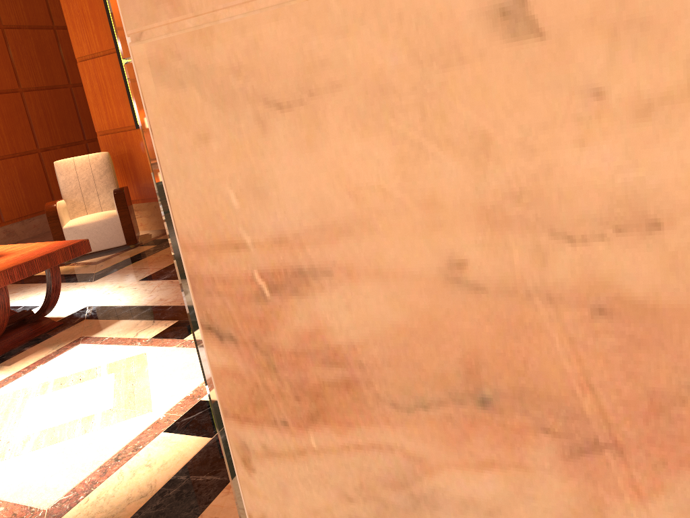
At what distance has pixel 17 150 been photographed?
7.73 meters

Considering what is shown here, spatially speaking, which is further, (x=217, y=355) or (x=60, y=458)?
(x=60, y=458)

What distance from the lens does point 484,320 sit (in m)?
0.24

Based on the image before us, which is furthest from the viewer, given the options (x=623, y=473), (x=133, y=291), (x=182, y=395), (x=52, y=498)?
(x=133, y=291)

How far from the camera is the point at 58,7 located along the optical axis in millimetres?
8417

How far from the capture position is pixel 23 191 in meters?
7.78

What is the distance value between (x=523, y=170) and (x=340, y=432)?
0.15m

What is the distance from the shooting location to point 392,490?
0.29m

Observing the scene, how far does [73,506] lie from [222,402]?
2.01 metres

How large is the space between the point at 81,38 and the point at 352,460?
701 cm

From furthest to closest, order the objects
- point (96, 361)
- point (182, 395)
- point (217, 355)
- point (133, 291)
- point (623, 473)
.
point (133, 291)
point (96, 361)
point (182, 395)
point (217, 355)
point (623, 473)

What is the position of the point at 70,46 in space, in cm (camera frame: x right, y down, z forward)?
(-394, -269, 856)

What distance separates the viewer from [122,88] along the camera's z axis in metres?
6.30

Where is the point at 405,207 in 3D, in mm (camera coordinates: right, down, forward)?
(24, -11, 241)

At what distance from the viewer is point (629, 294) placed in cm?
21

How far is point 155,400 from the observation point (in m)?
2.60

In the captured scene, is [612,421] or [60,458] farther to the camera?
[60,458]

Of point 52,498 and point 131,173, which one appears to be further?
point 131,173

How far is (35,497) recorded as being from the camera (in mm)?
2053

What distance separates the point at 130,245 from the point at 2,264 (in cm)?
251

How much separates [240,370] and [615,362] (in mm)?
175

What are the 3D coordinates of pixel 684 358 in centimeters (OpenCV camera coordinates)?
(12, 4, 21)

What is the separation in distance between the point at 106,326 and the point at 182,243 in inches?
148
